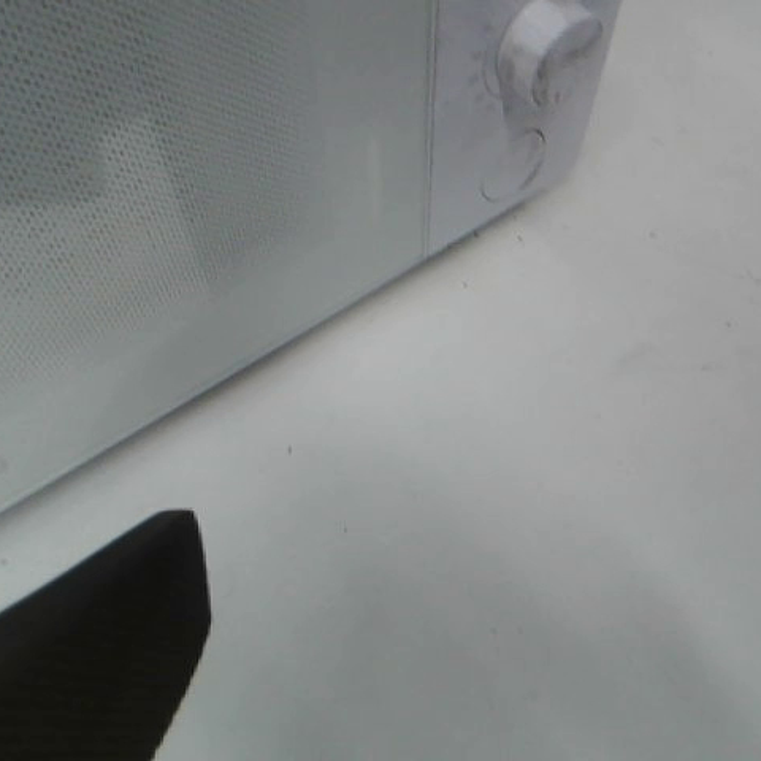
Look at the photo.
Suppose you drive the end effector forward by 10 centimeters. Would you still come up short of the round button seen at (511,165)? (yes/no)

yes

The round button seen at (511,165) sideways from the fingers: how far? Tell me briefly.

Just about 1.0 centimeters right.

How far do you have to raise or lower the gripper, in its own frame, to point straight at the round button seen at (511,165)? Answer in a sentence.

You need 2.5 centimeters up.

